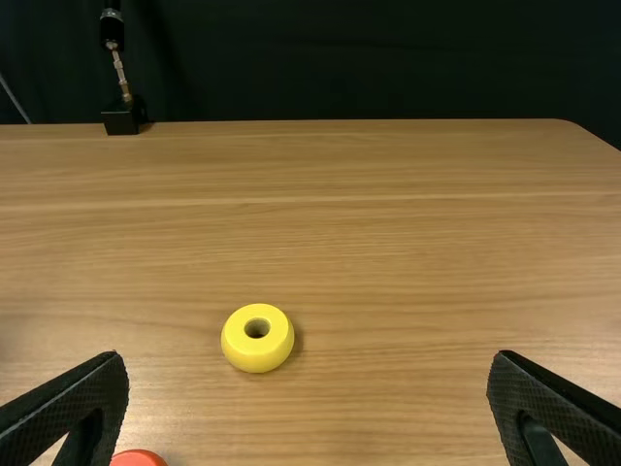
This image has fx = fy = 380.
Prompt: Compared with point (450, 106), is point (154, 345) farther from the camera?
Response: No

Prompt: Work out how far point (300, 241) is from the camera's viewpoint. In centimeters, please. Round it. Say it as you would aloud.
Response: Thirty-six centimetres

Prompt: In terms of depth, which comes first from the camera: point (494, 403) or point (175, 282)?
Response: Point (494, 403)

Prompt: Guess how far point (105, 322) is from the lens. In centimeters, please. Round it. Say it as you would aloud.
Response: Twenty-eight centimetres

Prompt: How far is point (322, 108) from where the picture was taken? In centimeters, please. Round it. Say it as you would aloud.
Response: Sixty-seven centimetres

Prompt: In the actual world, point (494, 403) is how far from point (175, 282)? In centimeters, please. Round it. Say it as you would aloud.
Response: Twenty-seven centimetres

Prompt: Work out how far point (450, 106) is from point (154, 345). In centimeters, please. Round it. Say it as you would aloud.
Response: Sixty-one centimetres

